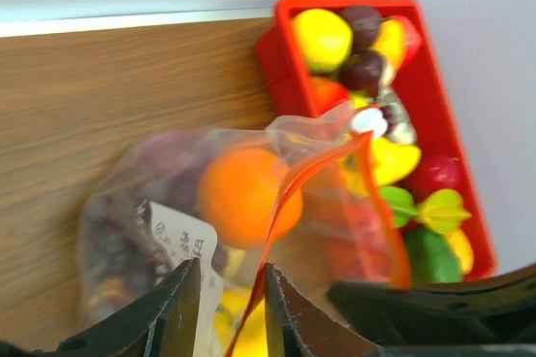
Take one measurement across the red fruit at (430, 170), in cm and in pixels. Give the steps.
Physical size ≈ 5.9 cm
Opposite edges: (424, 154), (437, 190)
Size in pixels = √((437 - 424)² + (190 - 154)²) = 38 px
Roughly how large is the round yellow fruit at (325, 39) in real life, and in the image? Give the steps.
Physical size ≈ 6.9 cm
Opposite edges: (311, 9), (338, 66)
Size in pixels = √((338 - 311)² + (66 - 9)²) = 63 px
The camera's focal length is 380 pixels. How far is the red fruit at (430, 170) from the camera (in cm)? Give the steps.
Distance from the camera = focal length · physical size / size in pixels = 380 · 5.9 / 38 = 59.0 cm
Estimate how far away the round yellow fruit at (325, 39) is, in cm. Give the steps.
Distance from the camera = focal length · physical size / size in pixels = 380 · 6.9 / 63 = 41.6 cm
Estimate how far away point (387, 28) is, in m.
0.472
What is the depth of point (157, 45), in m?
0.398
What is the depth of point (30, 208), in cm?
31.3
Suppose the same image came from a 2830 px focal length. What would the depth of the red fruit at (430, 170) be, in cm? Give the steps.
Distance from the camera = focal length · physical size / size in pixels = 2830 · 5.9 / 38 = 439.4 cm
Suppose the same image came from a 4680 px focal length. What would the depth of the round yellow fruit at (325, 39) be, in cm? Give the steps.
Distance from the camera = focal length · physical size / size in pixels = 4680 · 6.9 / 63 = 512.6 cm
